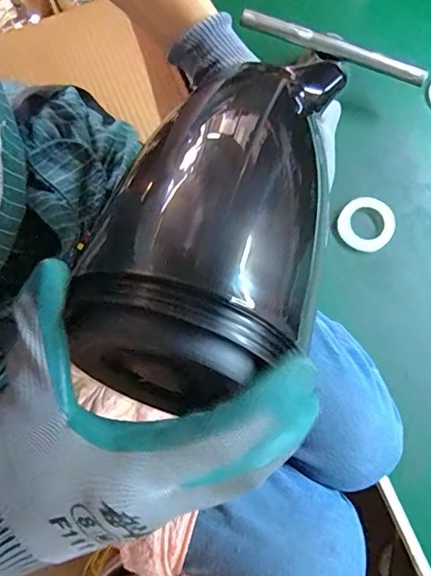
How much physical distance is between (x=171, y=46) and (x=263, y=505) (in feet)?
1.124

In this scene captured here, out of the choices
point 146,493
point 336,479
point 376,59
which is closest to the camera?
point 146,493

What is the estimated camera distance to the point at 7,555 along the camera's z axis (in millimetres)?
214

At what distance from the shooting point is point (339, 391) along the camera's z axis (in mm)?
392

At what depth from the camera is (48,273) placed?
0.224m

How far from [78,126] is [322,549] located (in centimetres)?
40.8

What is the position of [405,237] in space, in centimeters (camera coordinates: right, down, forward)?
(20.8, -5.6, 54.0)

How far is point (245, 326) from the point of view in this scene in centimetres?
20.8

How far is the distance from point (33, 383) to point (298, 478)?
10.14 inches

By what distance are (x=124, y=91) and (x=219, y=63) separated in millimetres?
333

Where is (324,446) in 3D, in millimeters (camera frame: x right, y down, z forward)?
(84, 121, 391)

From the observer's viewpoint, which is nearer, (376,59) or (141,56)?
(376,59)

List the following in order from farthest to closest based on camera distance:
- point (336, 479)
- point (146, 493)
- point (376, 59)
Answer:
1. point (376, 59)
2. point (336, 479)
3. point (146, 493)

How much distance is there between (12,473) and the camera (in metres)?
0.209

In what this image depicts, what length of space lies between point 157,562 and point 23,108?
1.287 ft

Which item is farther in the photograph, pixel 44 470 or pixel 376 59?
pixel 376 59

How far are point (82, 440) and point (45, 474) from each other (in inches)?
0.74

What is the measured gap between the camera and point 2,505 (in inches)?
8.15

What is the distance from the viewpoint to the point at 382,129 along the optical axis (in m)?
0.556

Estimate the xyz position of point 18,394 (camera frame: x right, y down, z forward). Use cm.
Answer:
(-8.6, 4.5, 22.0)

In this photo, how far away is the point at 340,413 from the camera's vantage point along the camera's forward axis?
15.30 inches

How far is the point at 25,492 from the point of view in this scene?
20.5 cm
